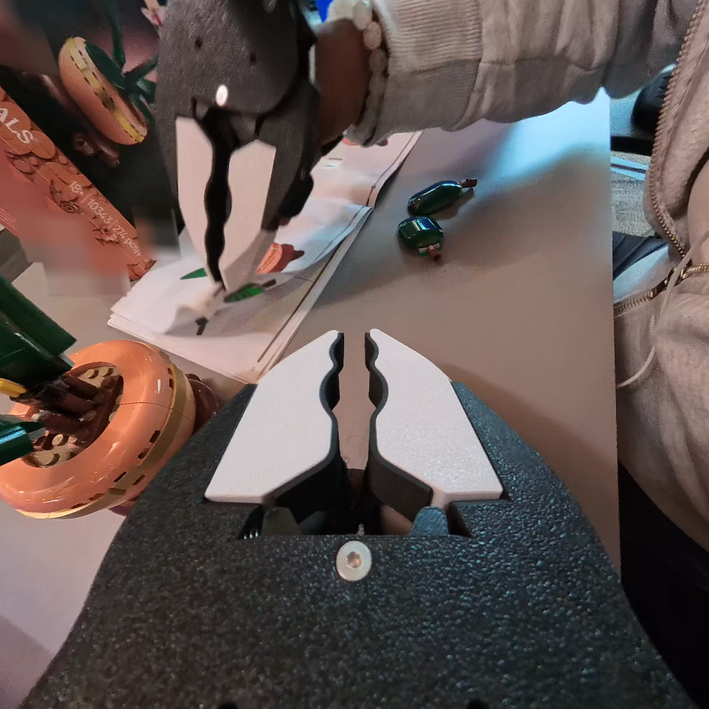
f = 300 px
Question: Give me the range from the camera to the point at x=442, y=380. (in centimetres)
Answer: Depth: 9.5 cm.

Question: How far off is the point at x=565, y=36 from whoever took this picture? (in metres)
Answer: It's roughly 0.182 m from the lens.

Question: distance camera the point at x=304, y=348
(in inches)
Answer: 4.4 in from the camera.

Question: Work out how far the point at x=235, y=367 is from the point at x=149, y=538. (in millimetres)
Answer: They're about 170 mm apart.

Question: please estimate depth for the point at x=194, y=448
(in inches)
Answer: The depth is 2.9 in.

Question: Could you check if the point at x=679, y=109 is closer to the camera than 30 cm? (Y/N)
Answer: Y

